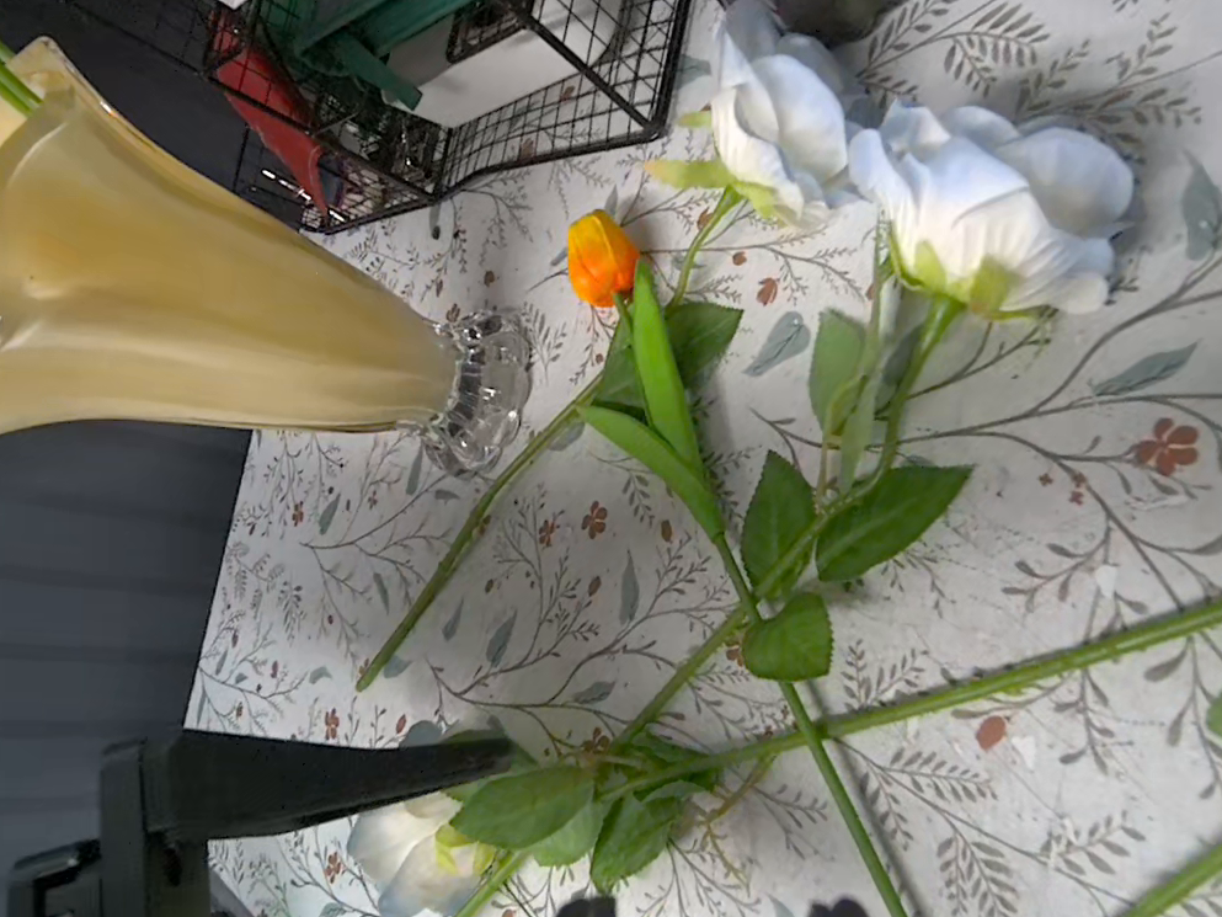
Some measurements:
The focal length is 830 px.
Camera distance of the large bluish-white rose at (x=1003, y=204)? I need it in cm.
Somewhere near 22.8 centimetres.

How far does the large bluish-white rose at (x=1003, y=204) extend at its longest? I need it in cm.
7.8 centimetres or so.

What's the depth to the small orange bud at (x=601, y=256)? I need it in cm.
Depth: 38.0 centimetres.

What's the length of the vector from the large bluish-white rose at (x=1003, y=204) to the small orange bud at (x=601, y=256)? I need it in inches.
I'd say 8.0 inches.

